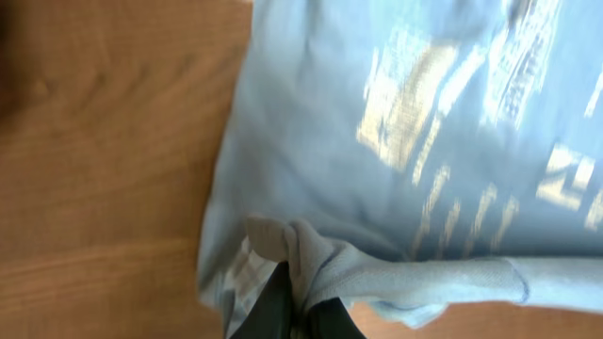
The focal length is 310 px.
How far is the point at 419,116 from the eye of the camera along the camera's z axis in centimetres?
22.1

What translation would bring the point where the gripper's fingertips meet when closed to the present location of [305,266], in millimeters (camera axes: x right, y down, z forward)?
(2, -6, -7)

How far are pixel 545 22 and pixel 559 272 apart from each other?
18.4 cm

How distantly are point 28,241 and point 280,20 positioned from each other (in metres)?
0.24

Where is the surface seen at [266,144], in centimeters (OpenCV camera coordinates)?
(-2.6, -1.8, 21.6)

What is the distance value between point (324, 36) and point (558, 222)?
0.23m

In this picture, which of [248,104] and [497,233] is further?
[497,233]

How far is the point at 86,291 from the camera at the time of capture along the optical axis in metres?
0.22

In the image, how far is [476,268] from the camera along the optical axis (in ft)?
0.73

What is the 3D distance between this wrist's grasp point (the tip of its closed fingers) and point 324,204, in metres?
0.13

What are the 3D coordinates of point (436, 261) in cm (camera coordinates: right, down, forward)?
(10.2, 6.9, 23.2)

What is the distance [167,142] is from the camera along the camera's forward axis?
0.21 m

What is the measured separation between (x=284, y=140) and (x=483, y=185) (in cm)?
15.4

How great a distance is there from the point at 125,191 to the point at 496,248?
0.28m

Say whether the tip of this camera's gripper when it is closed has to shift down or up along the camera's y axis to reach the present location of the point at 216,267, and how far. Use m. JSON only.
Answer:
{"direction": "down", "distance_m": 0.038}

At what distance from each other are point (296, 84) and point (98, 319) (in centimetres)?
22.6

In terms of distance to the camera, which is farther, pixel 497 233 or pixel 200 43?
pixel 497 233

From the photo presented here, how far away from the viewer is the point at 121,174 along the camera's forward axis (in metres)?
0.21

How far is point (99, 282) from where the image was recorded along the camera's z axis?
0.22m

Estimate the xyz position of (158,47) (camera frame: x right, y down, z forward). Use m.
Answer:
(-0.098, -0.084, 0.207)

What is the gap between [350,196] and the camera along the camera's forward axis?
226mm

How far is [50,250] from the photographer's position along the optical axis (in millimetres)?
218

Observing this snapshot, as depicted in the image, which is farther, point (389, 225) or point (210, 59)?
point (389, 225)

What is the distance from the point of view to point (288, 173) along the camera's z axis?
21.9 cm

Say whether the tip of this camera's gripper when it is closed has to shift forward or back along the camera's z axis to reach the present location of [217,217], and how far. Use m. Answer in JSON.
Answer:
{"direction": "forward", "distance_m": 0.124}
